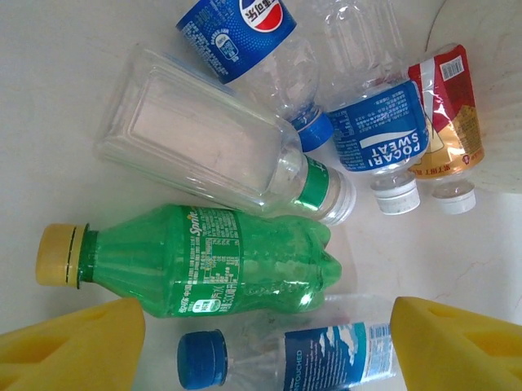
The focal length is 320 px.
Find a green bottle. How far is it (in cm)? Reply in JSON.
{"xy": [191, 261], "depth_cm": 15.1}
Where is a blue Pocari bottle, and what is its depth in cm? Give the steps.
Location: (369, 97)
Endpoints: (328, 115), (416, 87)
Apparent span = √((416 - 328)² + (115 - 87)²) = 92 px
Actual span ≈ 5.7 cm
Distance = focal length × actual span / apparent span = 320 × 5.7 / 92 = 19.8 cm
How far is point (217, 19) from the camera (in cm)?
16.0
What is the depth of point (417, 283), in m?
0.302
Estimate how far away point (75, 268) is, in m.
0.145
